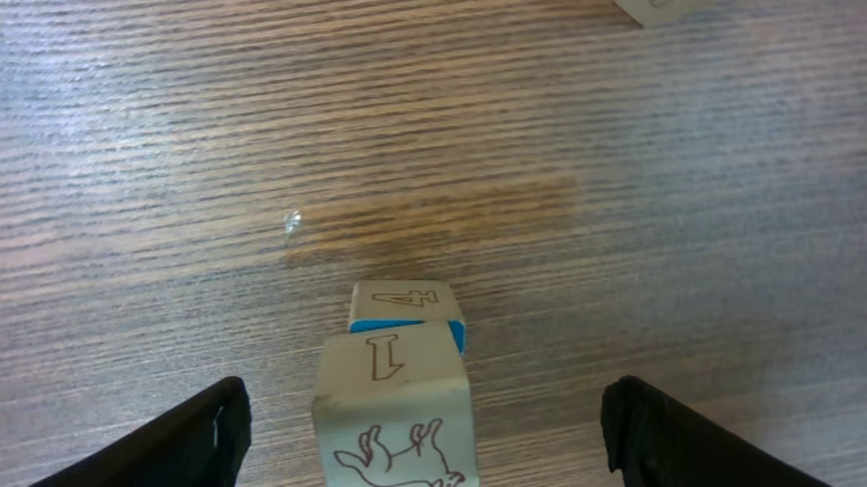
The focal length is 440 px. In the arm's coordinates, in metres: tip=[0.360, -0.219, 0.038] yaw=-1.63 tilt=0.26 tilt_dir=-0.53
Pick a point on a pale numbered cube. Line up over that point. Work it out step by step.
Pale numbered cube: at (393, 403)
Going straight down, the gripper lands at: (431, 400)
Error right in the picture ≈ -0.008 m
Error up in the picture ≈ 0.006 m
Picture right, in the arm's axes = (cos(yaw), sin(yaw)) = (cos(-1.63), sin(-1.63)) = (-0.059, -0.998)
Picture up, in the arm's axes = (-sin(yaw), cos(yaw)) = (0.998, -0.059)
Move = error right * picture right + error up * picture up = -0.008 * (-0.059, -0.998) + 0.006 * (0.998, -0.059) = (0.006, 0.008) m
Target = tip + move = (0.360, -0.219) + (0.006, 0.008) = (0.366, -0.211) m
Distance to move = sqrt(0.006^2 + 0.008^2) = 0.010 m
Lined up already (within 0.02 m)? 0.010 < 0.02, so yes
